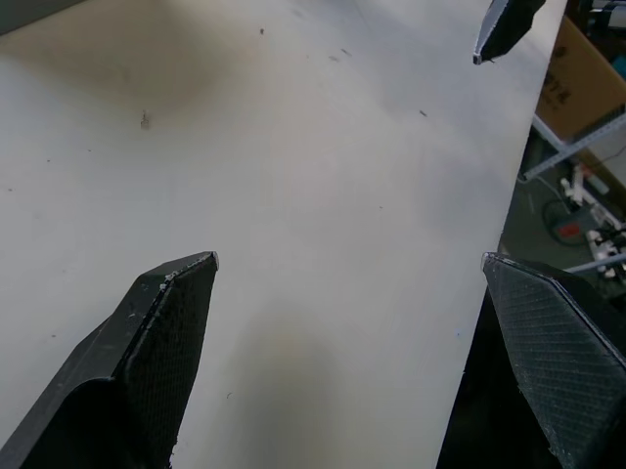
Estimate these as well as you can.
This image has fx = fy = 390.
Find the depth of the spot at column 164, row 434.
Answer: 6.9 centimeters
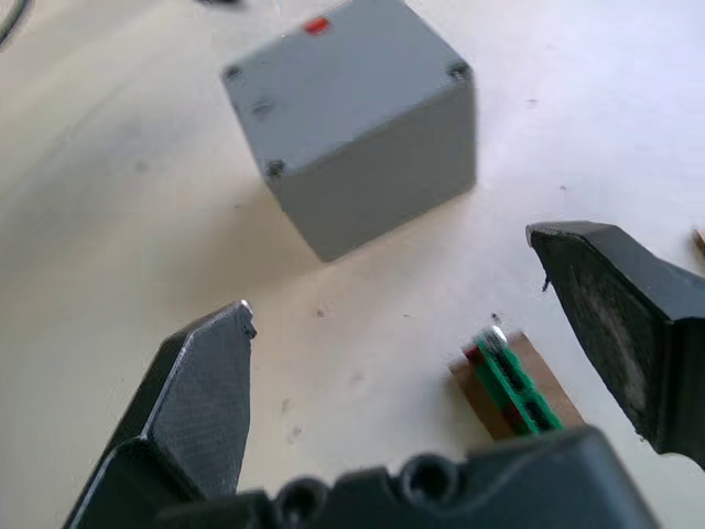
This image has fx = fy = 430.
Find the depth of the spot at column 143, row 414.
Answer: 6.6 centimeters
